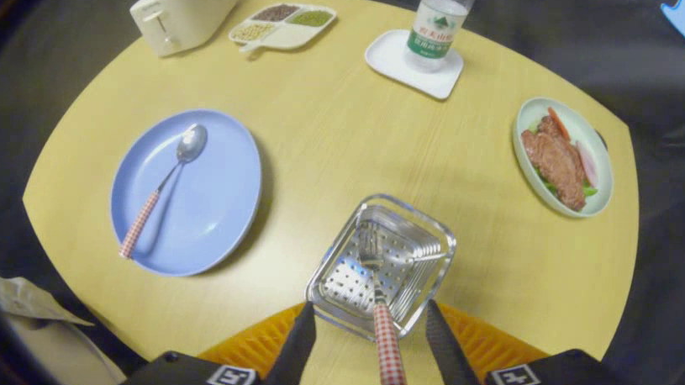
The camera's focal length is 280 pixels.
1. How far is the point at (x=302, y=226) from me, looking through this camera in inches? Just the number.
12
2. What is the distance between the camera and the point at (x=479, y=384) in inches? Just the number.
2
3. What's the camera depth reading for the point at (x=455, y=110) in inches? Just the number.
14
4. Work out how far the point at (x=324, y=209) is from the camera's viewpoint. (Unit: inches) Just the number.
12
5. How far is the point at (x=531, y=104) from me, looking through this camera in inches? Just the number.
13
6. I want to know how far the point at (x=301, y=8) is from the camera. (Unit: inches) Just the number.
16
